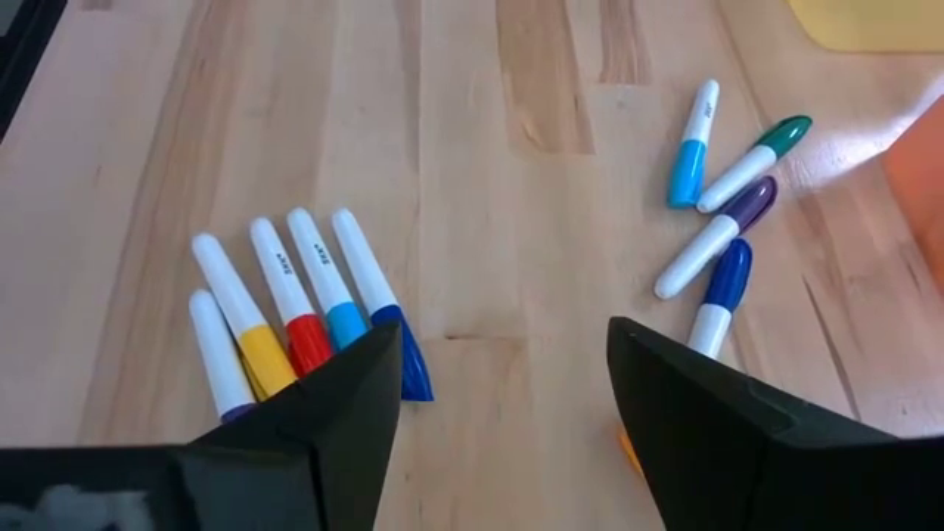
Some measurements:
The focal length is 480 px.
Prompt: Which lies nearer to the arm's fingertips, the red marker at (310, 345) or the blue-capped marker at (689, 161)?
Response: red marker

Prompt: how much do we shift the wrist sideways to center the fingers on the purple-capped marker at (752, 204)
Give it in mm. Number only. Use signs: + is right.
Response: 122

Prompt: How far must you still advance to be level with the purple-capped marker at (752, 204), in mm? Number only.
Response: 122

